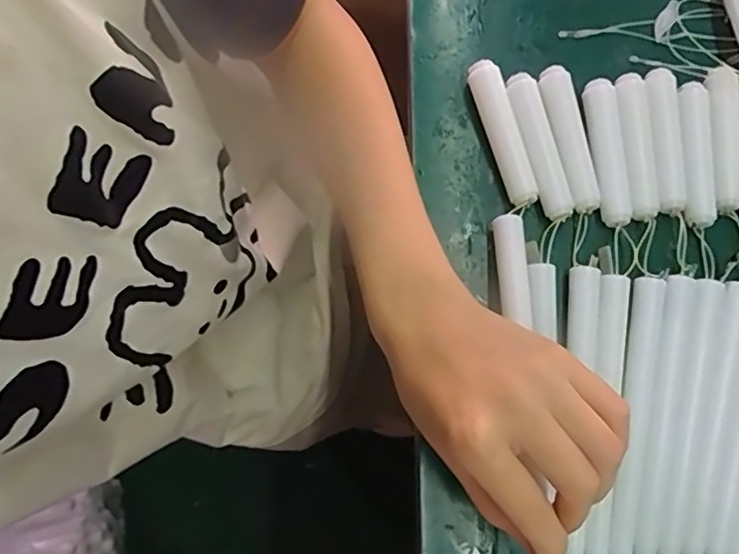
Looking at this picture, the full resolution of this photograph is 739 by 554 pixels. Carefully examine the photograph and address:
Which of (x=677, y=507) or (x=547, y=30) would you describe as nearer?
(x=677, y=507)

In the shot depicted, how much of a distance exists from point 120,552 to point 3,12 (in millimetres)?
1021

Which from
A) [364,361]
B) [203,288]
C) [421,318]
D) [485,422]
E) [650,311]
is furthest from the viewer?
[364,361]

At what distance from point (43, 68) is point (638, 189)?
0.979ft

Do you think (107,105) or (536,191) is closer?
(107,105)

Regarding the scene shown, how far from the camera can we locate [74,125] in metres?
0.229

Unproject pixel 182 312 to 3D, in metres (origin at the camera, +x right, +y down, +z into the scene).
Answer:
(-0.106, 0.020, 0.345)

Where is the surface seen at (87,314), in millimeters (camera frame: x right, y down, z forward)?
(-120, 16, 263)

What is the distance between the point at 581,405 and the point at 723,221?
7.50 inches

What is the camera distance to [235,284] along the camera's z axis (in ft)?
1.288

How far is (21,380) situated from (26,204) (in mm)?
72

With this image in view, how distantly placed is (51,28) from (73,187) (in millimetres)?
57

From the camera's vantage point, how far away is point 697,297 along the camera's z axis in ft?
1.054

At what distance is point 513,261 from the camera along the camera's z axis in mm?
325

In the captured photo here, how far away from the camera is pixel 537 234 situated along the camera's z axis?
34.1 centimetres

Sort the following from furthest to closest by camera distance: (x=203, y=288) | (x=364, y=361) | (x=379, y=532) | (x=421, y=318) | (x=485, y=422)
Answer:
(x=379, y=532)
(x=364, y=361)
(x=203, y=288)
(x=421, y=318)
(x=485, y=422)

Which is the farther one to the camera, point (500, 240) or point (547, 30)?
point (547, 30)

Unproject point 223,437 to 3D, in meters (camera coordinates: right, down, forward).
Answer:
(-0.129, 0.143, 0.536)

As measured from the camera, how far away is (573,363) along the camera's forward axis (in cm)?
24.8

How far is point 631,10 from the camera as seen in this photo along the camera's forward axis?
1.278 ft

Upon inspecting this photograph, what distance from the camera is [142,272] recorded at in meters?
0.296

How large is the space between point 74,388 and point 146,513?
2.844 ft

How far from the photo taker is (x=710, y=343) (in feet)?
1.037
